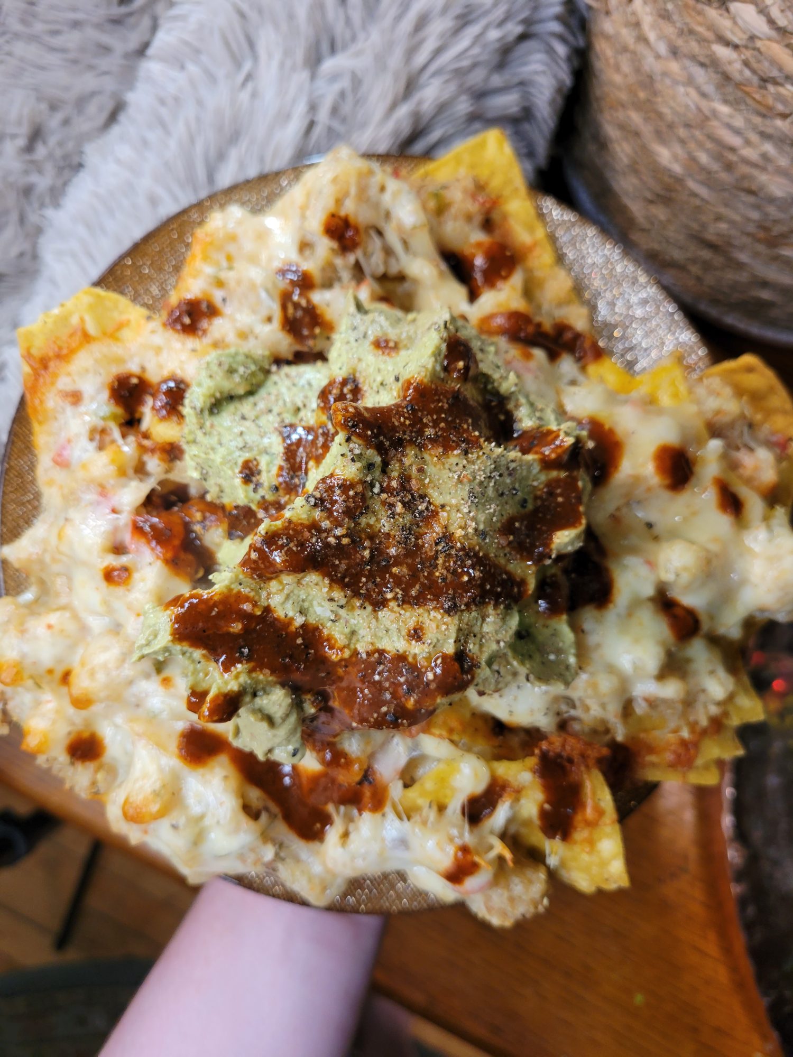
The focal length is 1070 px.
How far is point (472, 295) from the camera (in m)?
0.320
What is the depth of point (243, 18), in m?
0.399
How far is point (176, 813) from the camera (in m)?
0.283
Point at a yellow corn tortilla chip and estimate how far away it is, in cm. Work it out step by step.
Location: (520, 220)
Opposite edges: (465, 141), (583, 330)
Size in the image = √((583 − 465)² + (330 − 141)²) = 223 px
Physical size ≈ 6.8 cm
Distance from the camera = focal length × physical size / size in the image = 1070 × 6.8 / 223 = 32.6 cm
